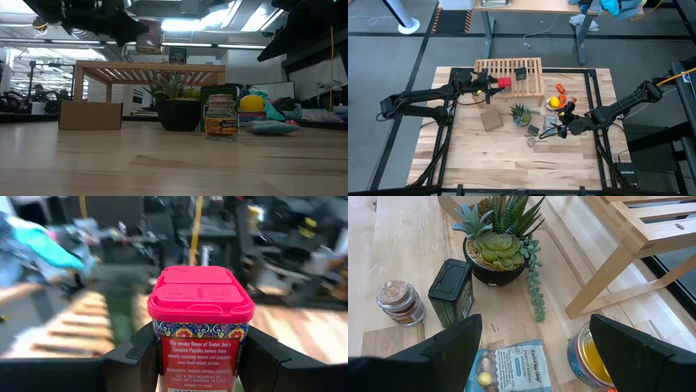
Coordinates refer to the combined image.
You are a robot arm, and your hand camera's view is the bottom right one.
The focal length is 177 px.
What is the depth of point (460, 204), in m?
0.32
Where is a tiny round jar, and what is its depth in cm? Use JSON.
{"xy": [399, 302], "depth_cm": 20.2}
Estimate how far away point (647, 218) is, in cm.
17.7
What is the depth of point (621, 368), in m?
0.08
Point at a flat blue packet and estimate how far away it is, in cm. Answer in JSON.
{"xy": [510, 370], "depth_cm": 21.3}
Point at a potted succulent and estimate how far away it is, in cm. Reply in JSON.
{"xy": [497, 242], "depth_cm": 24.3}
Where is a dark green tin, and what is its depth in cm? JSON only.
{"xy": [451, 291], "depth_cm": 18.8}
